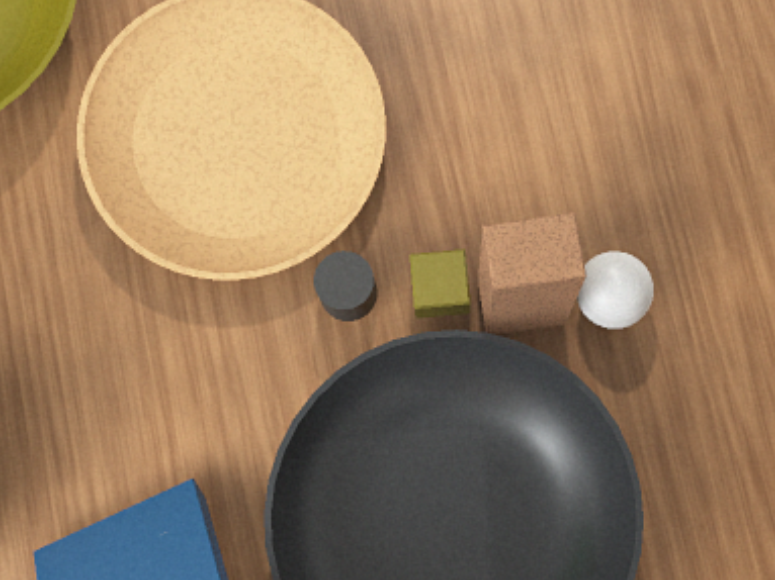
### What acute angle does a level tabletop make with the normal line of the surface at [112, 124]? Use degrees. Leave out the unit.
59

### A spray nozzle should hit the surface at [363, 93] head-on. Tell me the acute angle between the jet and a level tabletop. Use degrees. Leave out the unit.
51

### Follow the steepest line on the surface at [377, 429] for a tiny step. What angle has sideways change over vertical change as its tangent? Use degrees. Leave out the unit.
60

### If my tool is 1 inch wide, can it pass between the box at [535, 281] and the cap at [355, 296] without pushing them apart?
yes

